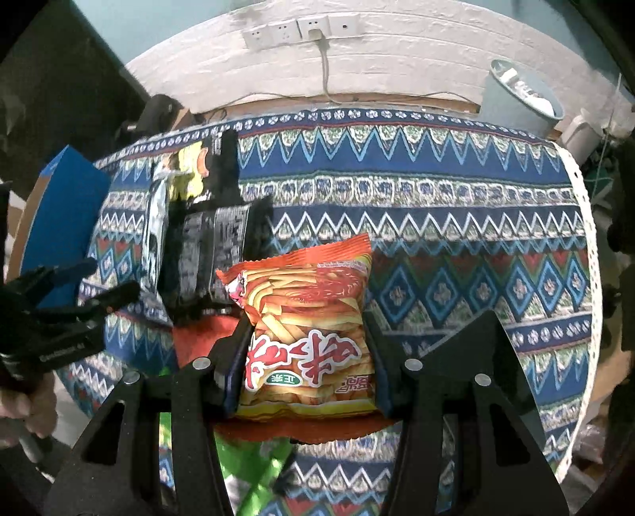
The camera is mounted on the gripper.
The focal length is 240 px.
Prompt: what is distance of the spot at (x=359, y=197) to the camera
I need it in cm.
Response: Around 20.0 centimeters.

Prompt: what is distance of the spot at (x=136, y=220) to the camera
I need it in cm.
Response: Around 24.3 centimeters.

Prompt: what is distance of the spot at (x=115, y=226) to the camera
I need it in cm.
Response: Around 24.3 centimeters.

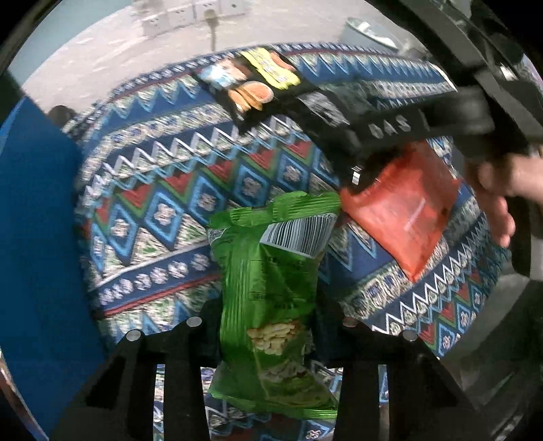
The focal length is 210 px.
Prompt: what is distance of the spot at (x=388, y=166) to the camera
I need it in cm.
Response: Around 14.4 centimeters.

Prompt: what is distance of the spot at (x=173, y=64) to the camera
I need it in cm.
Response: Around 16.6 centimeters.

Prompt: what is distance of the spot at (x=394, y=248) to the camera
I need it in cm.
Response: Around 14.6 centimeters.

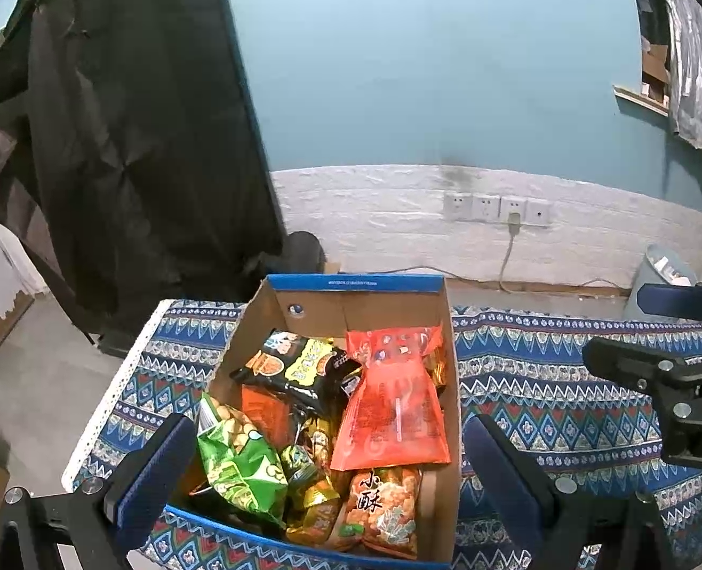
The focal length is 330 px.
Prompt: what is distance of the spot at (x=400, y=269) to the camera
I need it in cm.
Response: Around 109.1 centimeters.

Prompt: what is distance of the spot at (x=124, y=222) to the camera
I need it in cm.
Response: Around 48.8 centimeters.

Prompt: what is distance of the spot at (x=207, y=441) to the camera
I need it in cm.
Response: Around 22.5 centimeters.

